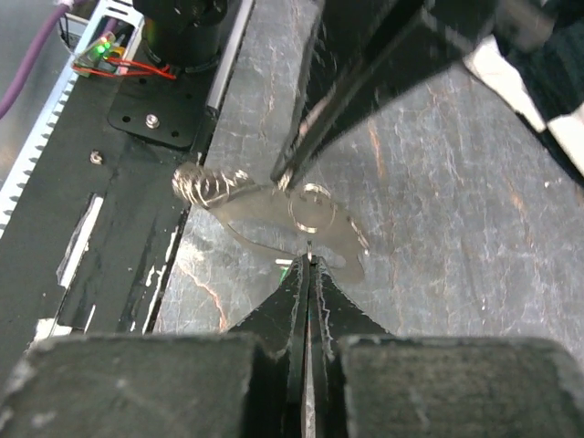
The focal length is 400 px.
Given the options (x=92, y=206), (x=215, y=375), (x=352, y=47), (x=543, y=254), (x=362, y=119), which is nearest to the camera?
(x=215, y=375)

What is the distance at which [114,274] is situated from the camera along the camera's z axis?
302mm

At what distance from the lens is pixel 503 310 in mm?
378

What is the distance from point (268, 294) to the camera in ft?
1.072

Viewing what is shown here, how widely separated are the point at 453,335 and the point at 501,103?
288 mm

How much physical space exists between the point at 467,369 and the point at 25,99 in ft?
1.263

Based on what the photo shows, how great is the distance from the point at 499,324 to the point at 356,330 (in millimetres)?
359

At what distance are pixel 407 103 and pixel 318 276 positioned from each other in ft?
1.181

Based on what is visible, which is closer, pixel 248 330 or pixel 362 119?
pixel 248 330

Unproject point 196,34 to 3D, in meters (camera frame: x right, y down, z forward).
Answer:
(-0.074, -0.145, 0.314)

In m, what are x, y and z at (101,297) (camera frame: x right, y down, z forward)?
(-0.138, 0.058, 0.295)

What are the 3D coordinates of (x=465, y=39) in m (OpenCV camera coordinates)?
(0.052, -0.053, 0.114)

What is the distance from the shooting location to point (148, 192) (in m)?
0.326

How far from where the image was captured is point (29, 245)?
29.1 cm

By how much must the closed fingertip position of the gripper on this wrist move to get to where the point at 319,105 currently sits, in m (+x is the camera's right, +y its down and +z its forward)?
(0.005, -0.065, 0.015)

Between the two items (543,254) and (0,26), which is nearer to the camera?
(0,26)

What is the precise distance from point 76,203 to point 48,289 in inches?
2.60

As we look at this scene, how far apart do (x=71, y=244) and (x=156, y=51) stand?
17.2 cm

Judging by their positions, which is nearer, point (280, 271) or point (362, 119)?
point (362, 119)

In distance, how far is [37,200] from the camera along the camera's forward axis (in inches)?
11.86

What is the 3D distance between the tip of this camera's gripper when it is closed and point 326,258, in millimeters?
200

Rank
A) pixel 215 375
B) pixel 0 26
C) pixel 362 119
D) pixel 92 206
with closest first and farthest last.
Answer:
pixel 215 375, pixel 362 119, pixel 92 206, pixel 0 26

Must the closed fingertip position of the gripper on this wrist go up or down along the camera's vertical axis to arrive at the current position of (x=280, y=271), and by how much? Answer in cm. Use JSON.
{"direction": "down", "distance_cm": 2.7}

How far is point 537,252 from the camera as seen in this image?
411 millimetres

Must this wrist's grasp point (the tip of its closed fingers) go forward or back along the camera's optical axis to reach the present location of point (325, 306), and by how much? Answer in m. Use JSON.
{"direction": "back", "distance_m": 0.054}

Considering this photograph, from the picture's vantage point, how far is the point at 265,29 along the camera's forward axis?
0.409 m

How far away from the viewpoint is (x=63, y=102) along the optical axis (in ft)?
1.085
